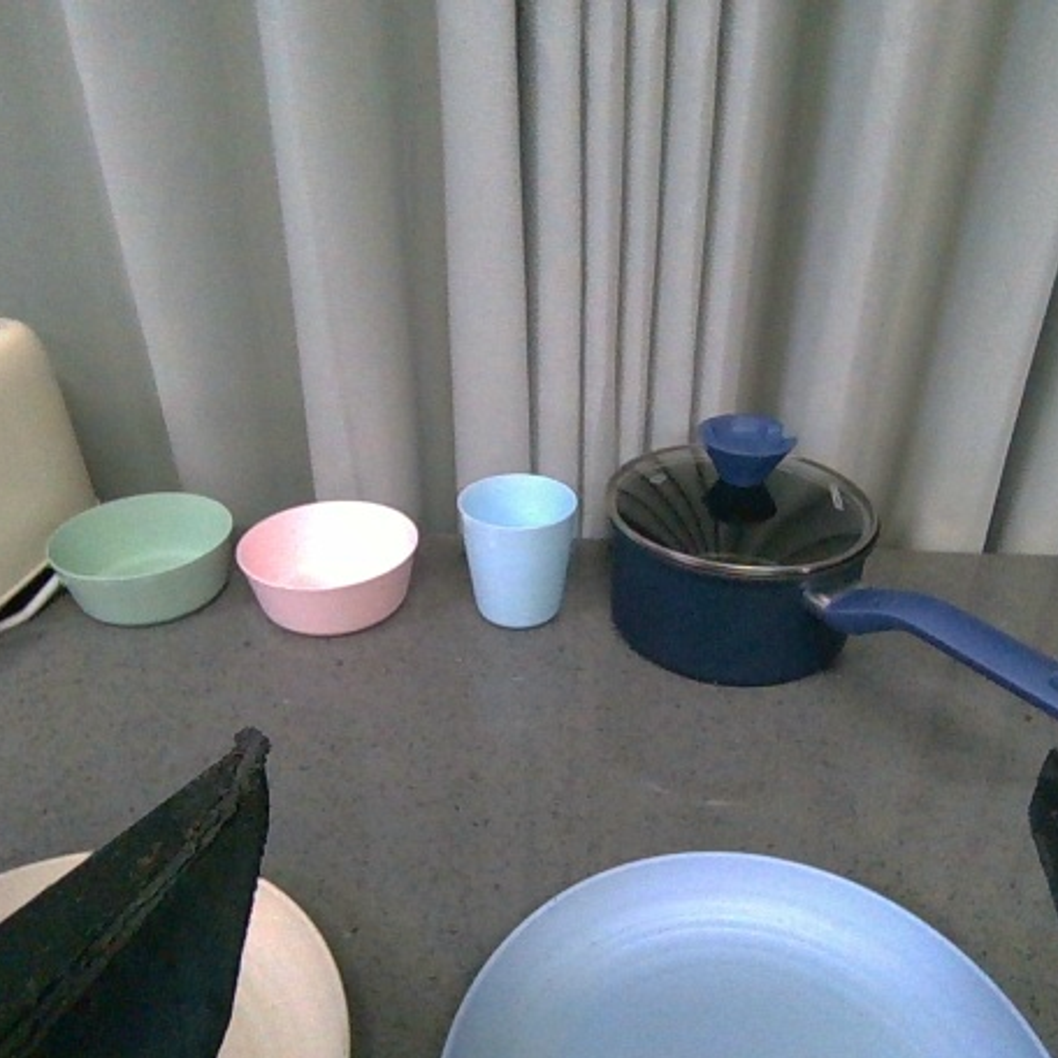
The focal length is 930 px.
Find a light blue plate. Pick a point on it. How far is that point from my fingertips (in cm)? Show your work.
Where the fingertips would meet: at (639, 775), depth: about 10.0 cm
Light blue plate: at (750, 1001), depth: about 37.0 cm
Forward = object depth - fingertip depth = 37.0 - 10.0 = 27.0 cm
Right of the fingertips: about 6.6 cm
Down from the fingertips: about 15.2 cm
Straight-line distance = sqrt(forward^2 + right^2 + down^2) = sqrt(27.0^2 + 6.6^2 + 15.2^2) = 31.7 cm
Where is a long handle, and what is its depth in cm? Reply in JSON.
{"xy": [970, 660], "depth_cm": 44.5}
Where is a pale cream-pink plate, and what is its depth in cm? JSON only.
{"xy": [300, 1019], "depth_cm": 33.8}
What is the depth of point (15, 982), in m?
0.065
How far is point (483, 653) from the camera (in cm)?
57.6
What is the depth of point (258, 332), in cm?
66.4
